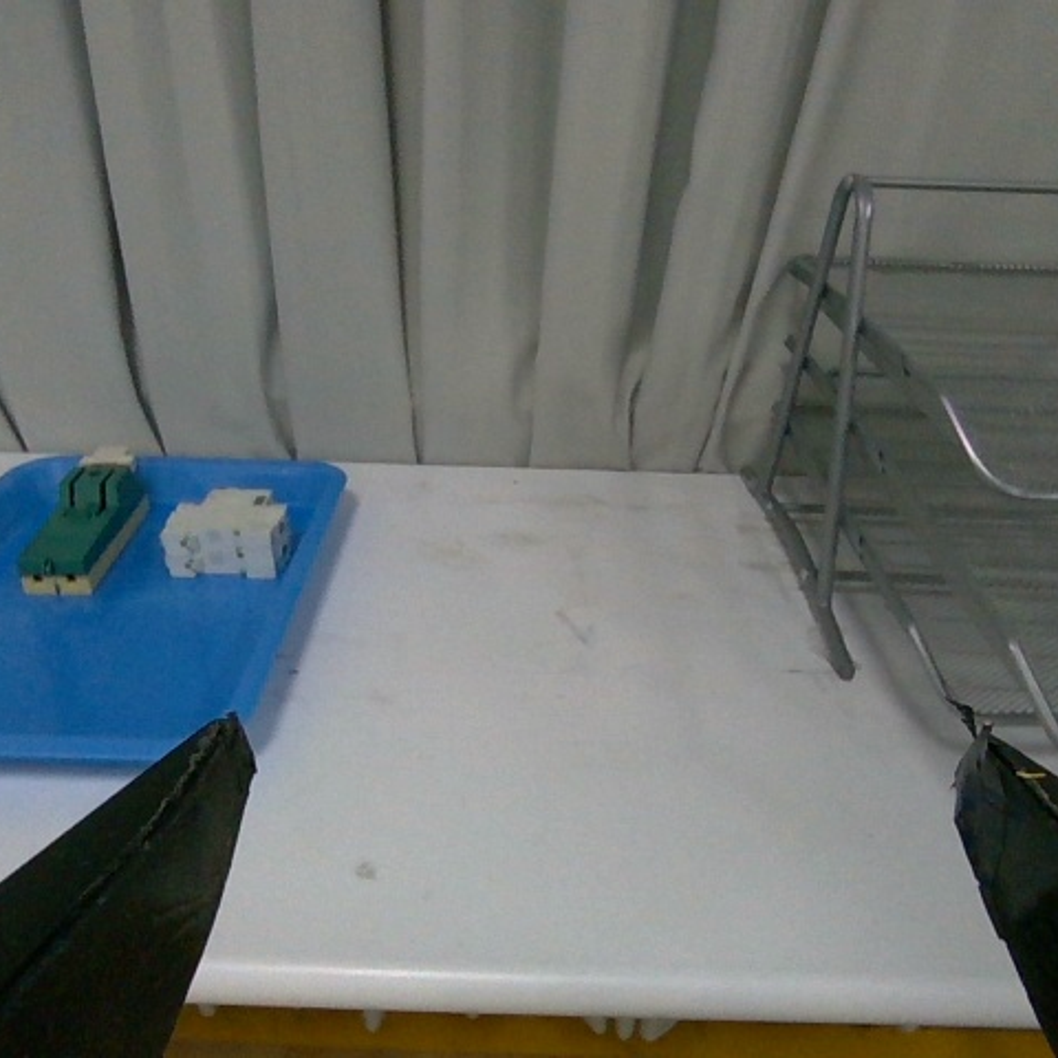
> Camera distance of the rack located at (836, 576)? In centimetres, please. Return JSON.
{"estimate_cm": 60.9}
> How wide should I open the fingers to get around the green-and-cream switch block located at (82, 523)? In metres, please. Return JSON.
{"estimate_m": 0.053}
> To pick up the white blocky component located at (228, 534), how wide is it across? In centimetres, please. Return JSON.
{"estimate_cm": 8.5}
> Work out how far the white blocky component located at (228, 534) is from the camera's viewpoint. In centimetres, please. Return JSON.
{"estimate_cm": 59.4}
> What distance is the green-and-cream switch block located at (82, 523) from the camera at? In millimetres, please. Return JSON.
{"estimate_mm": 612}
